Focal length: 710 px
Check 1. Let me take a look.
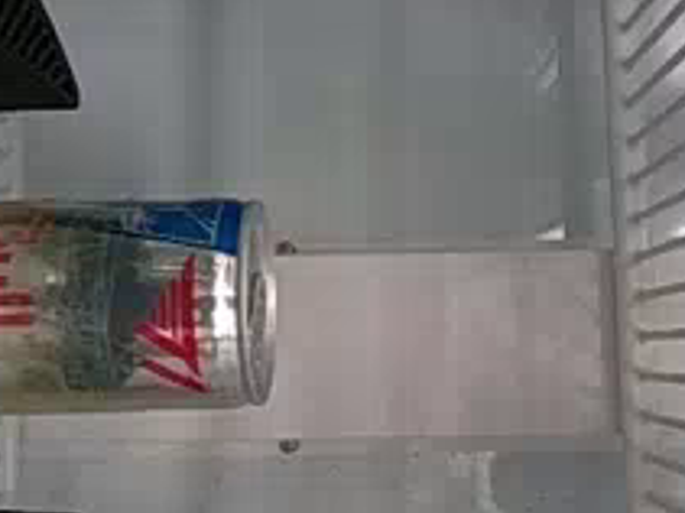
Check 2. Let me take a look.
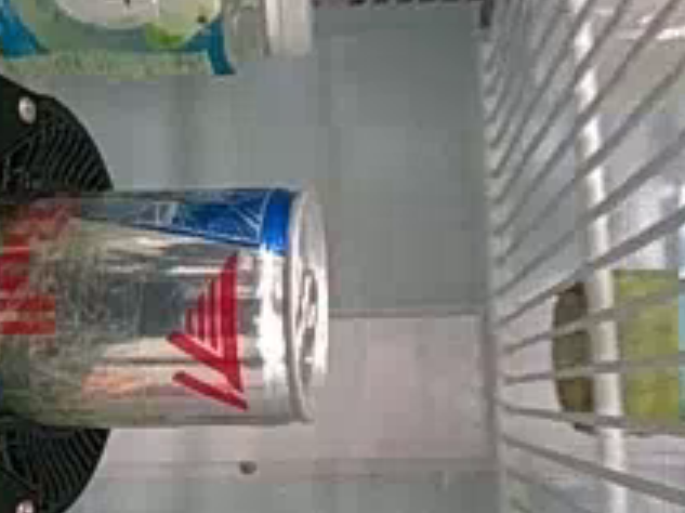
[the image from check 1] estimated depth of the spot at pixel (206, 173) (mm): 339
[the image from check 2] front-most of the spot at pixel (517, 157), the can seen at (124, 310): can seen at (124, 310)
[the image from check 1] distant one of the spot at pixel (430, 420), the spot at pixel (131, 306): spot at pixel (430, 420)
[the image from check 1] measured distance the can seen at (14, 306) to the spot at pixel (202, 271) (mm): 42
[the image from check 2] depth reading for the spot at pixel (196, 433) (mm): 410
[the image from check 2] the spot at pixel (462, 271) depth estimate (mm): 427
